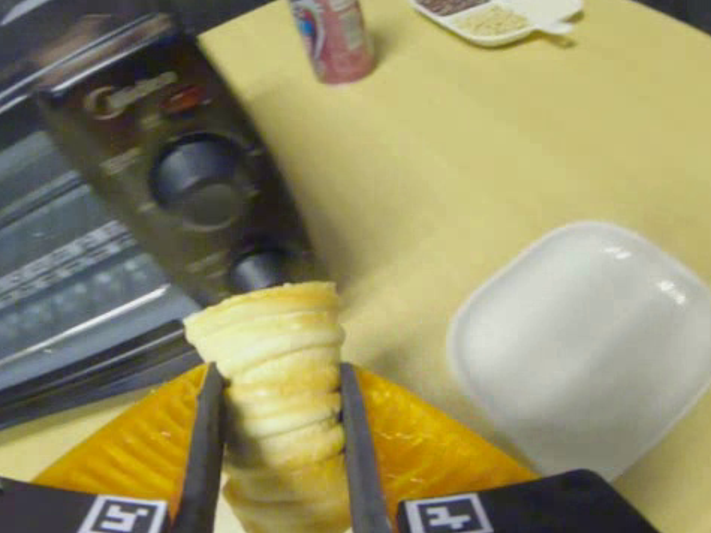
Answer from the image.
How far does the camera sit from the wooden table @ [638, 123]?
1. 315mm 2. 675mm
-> 1
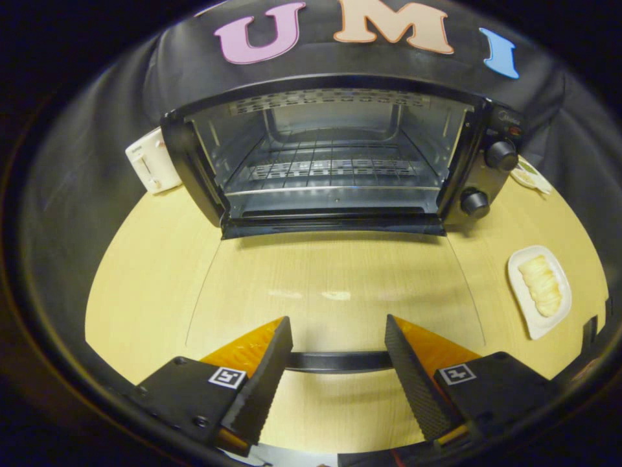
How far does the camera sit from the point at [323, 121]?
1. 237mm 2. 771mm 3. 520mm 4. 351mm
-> 4
